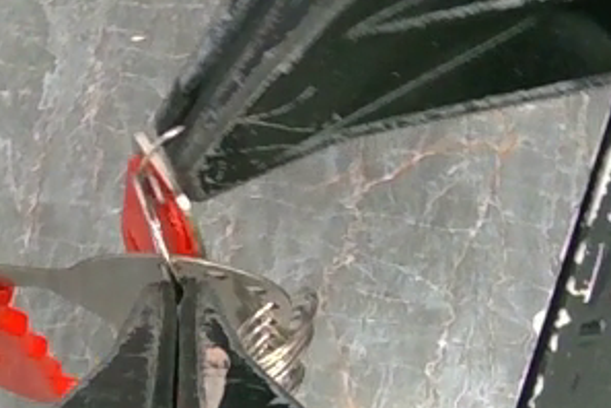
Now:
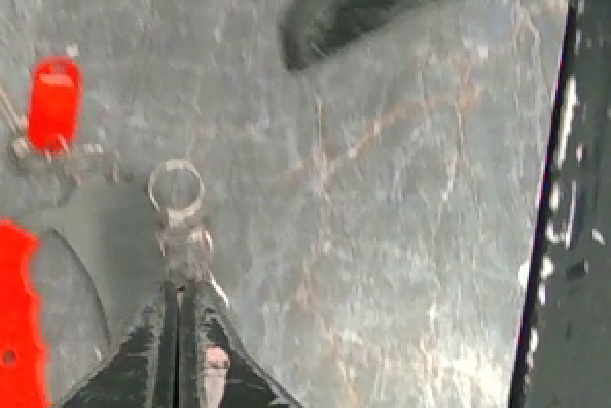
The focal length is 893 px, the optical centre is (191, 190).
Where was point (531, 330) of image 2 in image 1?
[538, 376]
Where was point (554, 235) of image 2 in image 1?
[574, 289]
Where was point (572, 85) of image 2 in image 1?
out of view
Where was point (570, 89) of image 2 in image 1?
out of view
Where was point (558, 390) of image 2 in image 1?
out of view
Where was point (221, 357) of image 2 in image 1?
on the gripper
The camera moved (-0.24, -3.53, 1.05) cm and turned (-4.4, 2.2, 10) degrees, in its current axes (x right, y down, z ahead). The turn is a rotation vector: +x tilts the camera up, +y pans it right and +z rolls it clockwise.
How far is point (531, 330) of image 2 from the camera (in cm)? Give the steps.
Match in image 1: (538, 376)
Lens distortion: small
Corrected for the turn = (538, 376) rotated by (4.4, -2.2, -10) degrees = (516, 245)
Parallax in y = 245 − 330 = -85 px
Pixels from centre = 245 − 190 = 55 px
Depth = (focal length × move down − pixels from centre × move ahead) / parallax = (893 × (-3.53) − 55 × 1.05) / (-85) = (-3152.29 − 57.75) / (-85) = -3210.04 / (-85) = 37.8 cm
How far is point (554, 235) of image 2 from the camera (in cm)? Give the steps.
Match in image 1: (574, 289)
Lens distortion: small
Corrected for the turn = (574, 289) rotated by (4.4, -2.2, -10) degrees = (538, 156)
Parallax in y = 156 − 235 = -79 px
Pixels from centre = 156 − 190 = -34 px
Depth = (focal length × move down − pixels from centre × move ahead) / parallax = (893 × (-3.53) − (-34) × 1.05) / (-79) = (-3152.29 − (-35.7)) / (-79) = -3116.59 / (-79) = 39.5 cm
